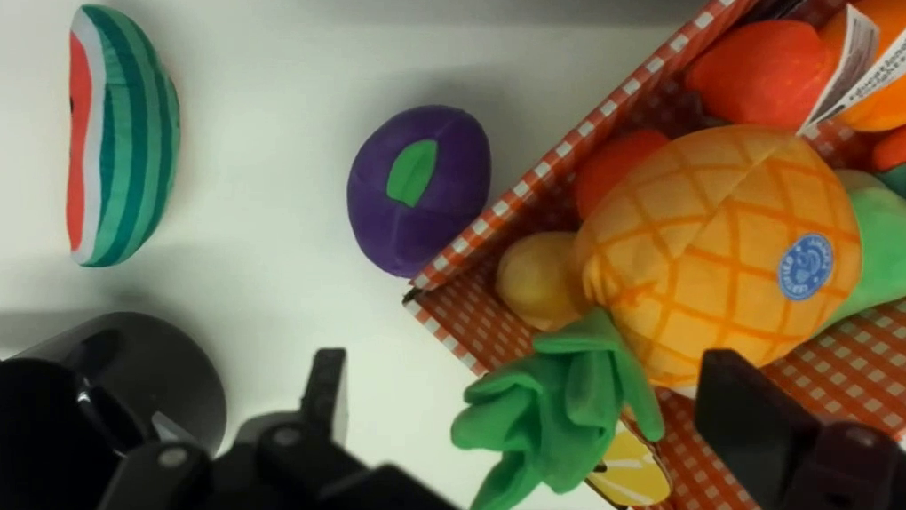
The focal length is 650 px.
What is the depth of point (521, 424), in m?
0.21
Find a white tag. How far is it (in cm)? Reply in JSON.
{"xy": [888, 73], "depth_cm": 21.2}
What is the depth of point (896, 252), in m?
0.26
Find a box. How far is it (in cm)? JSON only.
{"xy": [888, 349], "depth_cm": 27.2}
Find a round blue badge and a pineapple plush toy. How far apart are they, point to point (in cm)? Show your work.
Round blue badge: pixel (805, 266), depth: about 21.1 cm
Pineapple plush toy: pixel (719, 259), depth: about 21.0 cm
Offset in the image plane: about 2.8 cm
Depth offset = 21.1 - 21.0 = 0.1 cm
Straight-line distance = sqrt(offset in the image plane^2 + depth offset^2) = sqrt(2.8^2 + 0.1^2) = 2.8 cm
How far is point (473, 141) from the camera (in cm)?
29.1
